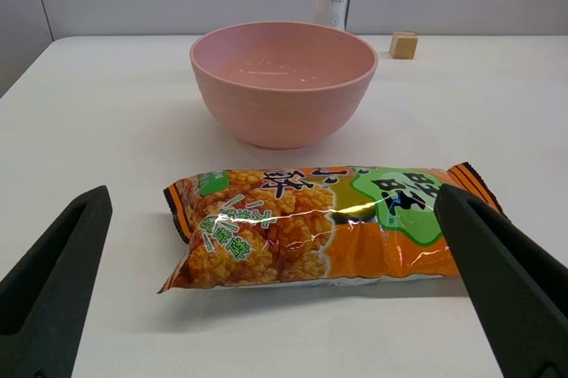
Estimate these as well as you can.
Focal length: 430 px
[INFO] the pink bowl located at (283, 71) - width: 12.5 cm
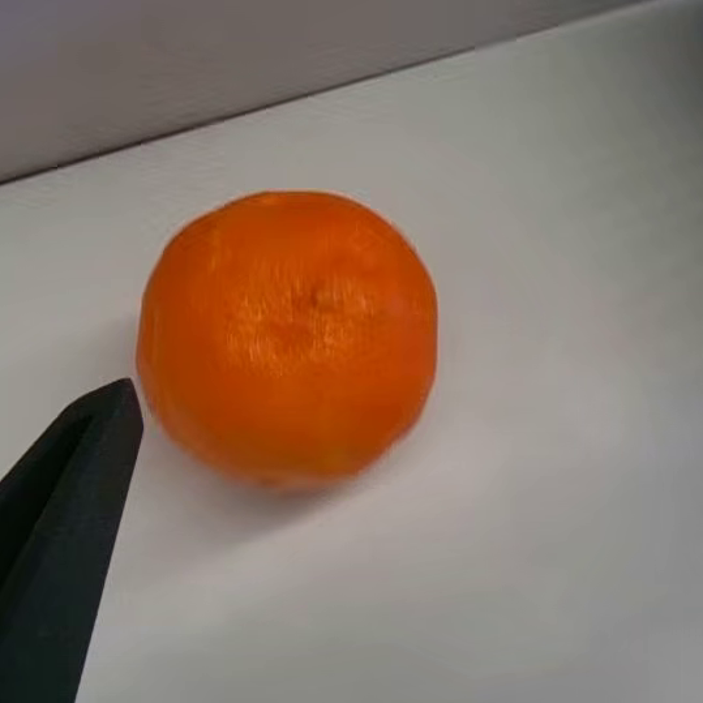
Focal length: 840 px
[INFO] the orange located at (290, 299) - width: 7.0 cm
